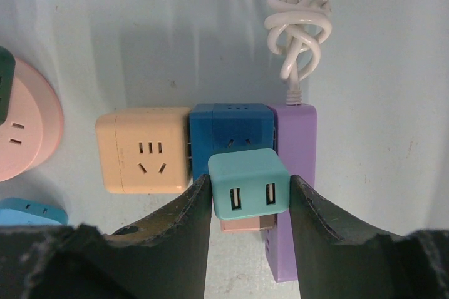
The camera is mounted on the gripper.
Picture a shutter sliding up over the image from the bottom. Which gets covered first: the teal plug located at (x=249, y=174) or the purple power strip?
A) the teal plug B) the purple power strip

A

If the camera were focused on the purple power strip, would switching to the teal plug mean focusing farther away?
A) yes B) no

B

Would the teal plug need a longer hook than the purple power strip to pull it in to the camera?
A) no B) yes

A

If the screen darkens row by row starting at the top, which of the purple power strip or the teal plug goes dark first?
A) the teal plug B) the purple power strip

B

